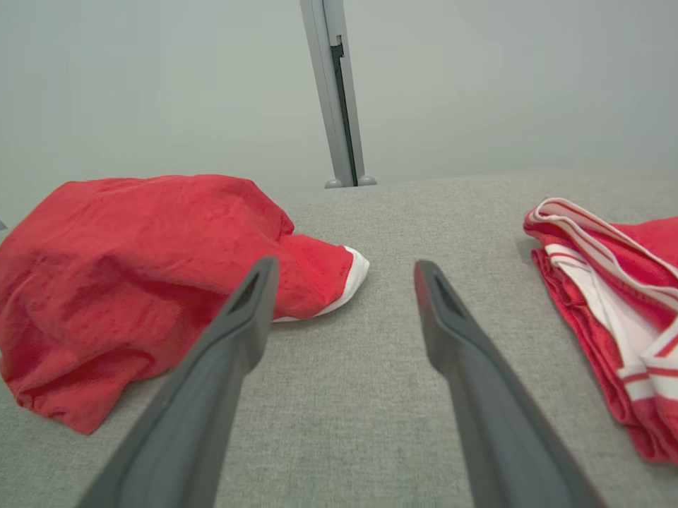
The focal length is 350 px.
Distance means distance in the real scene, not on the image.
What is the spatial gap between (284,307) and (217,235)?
0.196 feet

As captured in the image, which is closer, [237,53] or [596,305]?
[596,305]

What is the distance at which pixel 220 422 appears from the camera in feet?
0.217

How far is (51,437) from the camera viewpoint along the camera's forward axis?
211 millimetres

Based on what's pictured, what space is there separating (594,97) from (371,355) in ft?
2.039

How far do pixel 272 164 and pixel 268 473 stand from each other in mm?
636

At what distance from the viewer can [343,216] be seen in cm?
36.1

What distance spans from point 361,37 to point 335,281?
0.499 meters

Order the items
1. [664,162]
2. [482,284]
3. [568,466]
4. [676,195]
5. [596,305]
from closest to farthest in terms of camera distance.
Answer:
[568,466]
[596,305]
[482,284]
[676,195]
[664,162]

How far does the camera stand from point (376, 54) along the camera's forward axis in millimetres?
575

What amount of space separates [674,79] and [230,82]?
75.3cm

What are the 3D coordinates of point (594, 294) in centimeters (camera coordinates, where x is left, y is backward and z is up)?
(-15.4, -20.2, -2.4)

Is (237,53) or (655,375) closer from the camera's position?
(655,375)

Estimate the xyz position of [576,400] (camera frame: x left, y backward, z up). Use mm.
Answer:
(-123, -174, -76)

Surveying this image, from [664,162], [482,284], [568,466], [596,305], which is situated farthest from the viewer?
[664,162]

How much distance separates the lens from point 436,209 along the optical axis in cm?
34.1

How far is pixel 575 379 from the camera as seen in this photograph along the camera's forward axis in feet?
0.596

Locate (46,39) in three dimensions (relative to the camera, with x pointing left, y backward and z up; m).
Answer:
(0.558, -0.644, 0.409)

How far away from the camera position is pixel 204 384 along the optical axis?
0.067 metres

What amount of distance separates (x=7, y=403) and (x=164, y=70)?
0.613 meters

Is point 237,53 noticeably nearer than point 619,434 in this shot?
No

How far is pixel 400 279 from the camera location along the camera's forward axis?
0.862ft

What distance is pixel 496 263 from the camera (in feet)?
0.858
